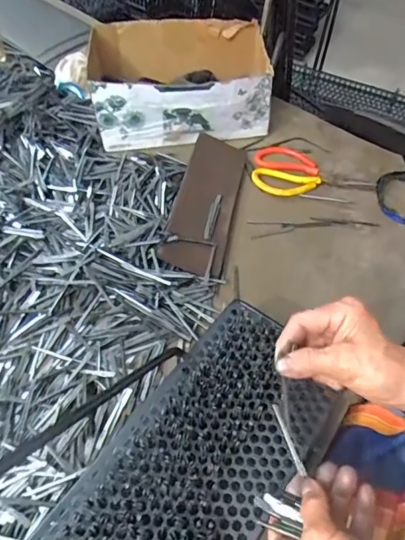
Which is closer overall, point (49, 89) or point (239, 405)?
point (239, 405)

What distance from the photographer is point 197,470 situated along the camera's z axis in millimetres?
374

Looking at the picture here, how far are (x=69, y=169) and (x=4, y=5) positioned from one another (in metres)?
0.602

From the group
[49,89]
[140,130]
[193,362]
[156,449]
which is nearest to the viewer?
[156,449]

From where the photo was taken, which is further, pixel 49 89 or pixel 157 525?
pixel 49 89

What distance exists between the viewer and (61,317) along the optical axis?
1.760 feet

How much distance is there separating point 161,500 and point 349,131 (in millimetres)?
664

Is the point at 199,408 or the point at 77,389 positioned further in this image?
the point at 77,389

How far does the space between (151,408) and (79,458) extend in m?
0.099

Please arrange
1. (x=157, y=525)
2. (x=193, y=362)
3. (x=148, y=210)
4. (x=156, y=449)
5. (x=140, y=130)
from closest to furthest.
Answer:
1. (x=157, y=525)
2. (x=156, y=449)
3. (x=193, y=362)
4. (x=148, y=210)
5. (x=140, y=130)

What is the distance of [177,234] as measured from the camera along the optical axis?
0.580 m

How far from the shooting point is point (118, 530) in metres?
0.344

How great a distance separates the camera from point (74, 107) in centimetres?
77.7

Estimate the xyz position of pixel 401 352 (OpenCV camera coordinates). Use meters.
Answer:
(0.152, 0.063, 0.328)

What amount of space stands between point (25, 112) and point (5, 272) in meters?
0.343

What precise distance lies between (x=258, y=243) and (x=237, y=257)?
0.041 m

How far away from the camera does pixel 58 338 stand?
1.720 feet

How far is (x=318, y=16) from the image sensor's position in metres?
1.971

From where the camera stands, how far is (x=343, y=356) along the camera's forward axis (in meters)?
0.330

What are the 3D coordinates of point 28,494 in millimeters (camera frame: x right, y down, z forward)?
(-161, 208, 410)

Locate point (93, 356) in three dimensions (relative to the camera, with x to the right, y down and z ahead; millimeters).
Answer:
(-123, 98, 501)

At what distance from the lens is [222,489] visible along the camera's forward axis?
0.366m

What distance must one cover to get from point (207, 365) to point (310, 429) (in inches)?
4.42
